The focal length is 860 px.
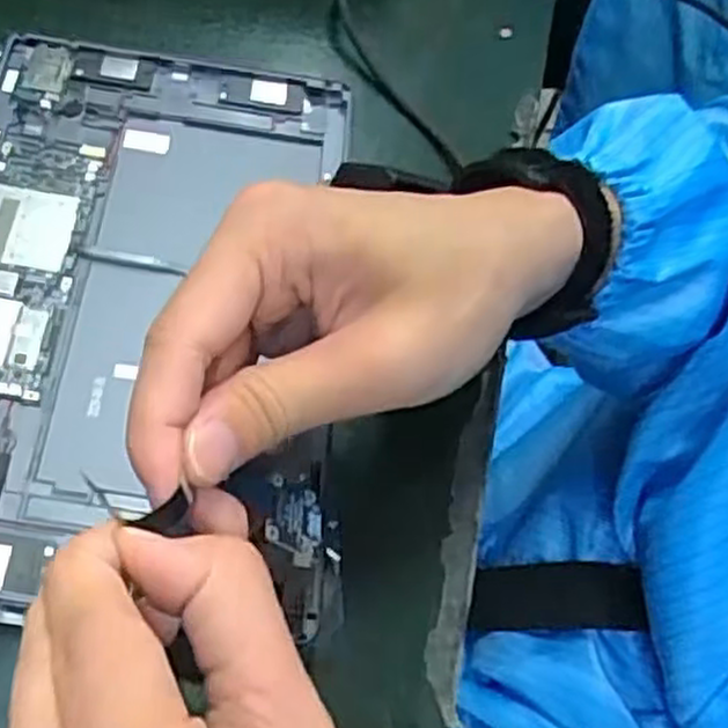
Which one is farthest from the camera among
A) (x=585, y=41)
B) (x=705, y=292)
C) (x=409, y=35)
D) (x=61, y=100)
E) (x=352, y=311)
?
(x=585, y=41)

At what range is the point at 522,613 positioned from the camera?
43.3 centimetres

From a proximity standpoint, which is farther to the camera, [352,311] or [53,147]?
[53,147]

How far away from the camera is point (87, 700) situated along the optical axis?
0.152m

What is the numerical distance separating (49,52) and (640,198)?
26.7cm

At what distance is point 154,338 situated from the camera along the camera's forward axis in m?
0.212

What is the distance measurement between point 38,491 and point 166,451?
109mm

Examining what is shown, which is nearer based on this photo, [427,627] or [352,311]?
[352,311]

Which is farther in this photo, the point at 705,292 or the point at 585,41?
the point at 585,41

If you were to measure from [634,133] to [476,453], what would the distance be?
13.5 cm

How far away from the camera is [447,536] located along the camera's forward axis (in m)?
0.345

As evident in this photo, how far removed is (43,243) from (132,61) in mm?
111

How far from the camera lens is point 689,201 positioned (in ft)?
1.042

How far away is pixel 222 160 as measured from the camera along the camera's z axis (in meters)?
0.376

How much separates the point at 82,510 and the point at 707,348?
228mm

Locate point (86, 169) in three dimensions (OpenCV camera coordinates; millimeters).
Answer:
(-122, -85, 355)

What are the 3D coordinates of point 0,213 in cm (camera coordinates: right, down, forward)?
(-15.2, -6.3, 33.5)

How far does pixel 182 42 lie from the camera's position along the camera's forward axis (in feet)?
1.426

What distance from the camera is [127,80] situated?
0.382m

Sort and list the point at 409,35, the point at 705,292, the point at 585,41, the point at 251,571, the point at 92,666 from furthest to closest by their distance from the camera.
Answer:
the point at 585,41 > the point at 409,35 > the point at 705,292 > the point at 251,571 > the point at 92,666

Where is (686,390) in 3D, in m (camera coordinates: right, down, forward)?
(0.116, 0.008, 0.341)

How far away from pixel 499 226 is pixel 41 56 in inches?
9.68

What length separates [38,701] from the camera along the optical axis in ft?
0.535
